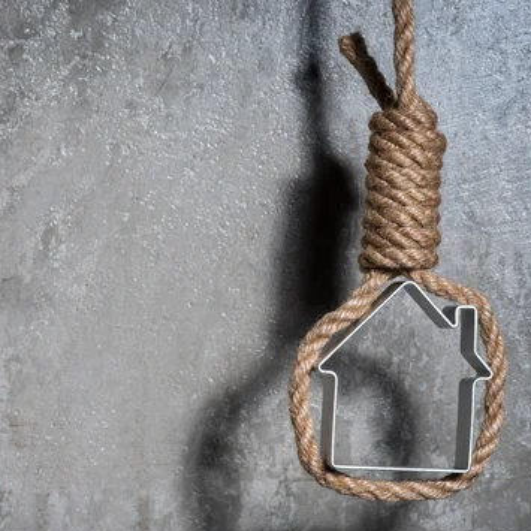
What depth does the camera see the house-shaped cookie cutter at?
about 699 mm
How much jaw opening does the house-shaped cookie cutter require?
about 69 mm
